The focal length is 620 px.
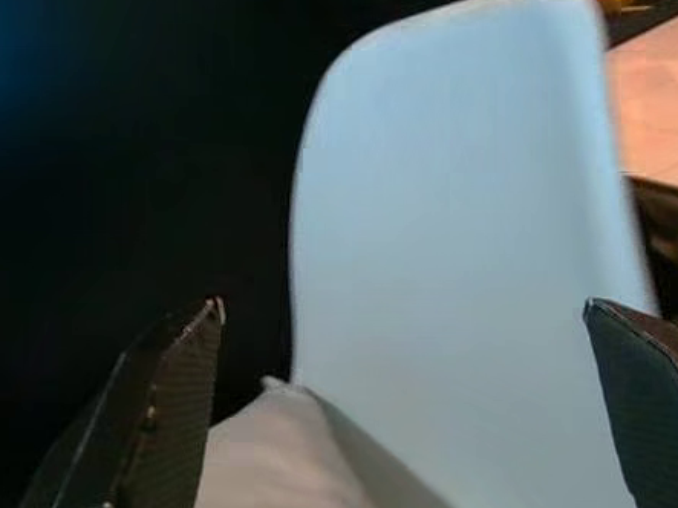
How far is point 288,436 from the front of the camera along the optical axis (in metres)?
0.49

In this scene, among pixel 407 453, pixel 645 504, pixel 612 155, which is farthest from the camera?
pixel 407 453

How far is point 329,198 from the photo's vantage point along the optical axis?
49.3 centimetres

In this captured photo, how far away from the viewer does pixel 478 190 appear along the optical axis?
35.7 centimetres

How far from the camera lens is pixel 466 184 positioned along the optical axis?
36.7cm

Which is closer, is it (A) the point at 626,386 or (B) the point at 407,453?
(A) the point at 626,386

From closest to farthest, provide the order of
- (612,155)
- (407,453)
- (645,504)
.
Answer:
(645,504) < (612,155) < (407,453)

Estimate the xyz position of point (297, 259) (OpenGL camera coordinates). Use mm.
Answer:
(-35, -4, -539)

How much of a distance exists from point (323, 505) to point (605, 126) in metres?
0.28

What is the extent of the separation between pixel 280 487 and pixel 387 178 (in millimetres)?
221

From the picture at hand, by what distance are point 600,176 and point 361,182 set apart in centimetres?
21.2

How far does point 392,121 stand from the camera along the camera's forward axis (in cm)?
42.9

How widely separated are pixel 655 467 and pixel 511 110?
0.879 ft

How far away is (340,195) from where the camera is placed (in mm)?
483

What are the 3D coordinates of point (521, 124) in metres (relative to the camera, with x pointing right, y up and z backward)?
(0.096, 0.068, -0.321)

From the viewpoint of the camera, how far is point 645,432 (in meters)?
0.09

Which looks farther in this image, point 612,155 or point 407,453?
point 407,453

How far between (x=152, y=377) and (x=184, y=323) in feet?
0.06

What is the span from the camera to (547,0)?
1.003 ft

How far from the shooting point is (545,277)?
1.030 feet

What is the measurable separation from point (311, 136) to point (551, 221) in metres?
0.25

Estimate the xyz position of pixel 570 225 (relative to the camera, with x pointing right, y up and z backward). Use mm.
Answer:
(111, 14, -294)
